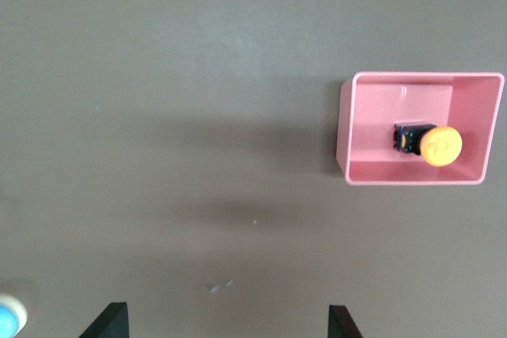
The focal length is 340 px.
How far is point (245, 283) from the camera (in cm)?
45.6
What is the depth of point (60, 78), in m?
0.377
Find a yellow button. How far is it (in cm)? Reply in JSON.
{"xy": [442, 142], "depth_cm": 32.3}
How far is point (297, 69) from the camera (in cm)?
37.9
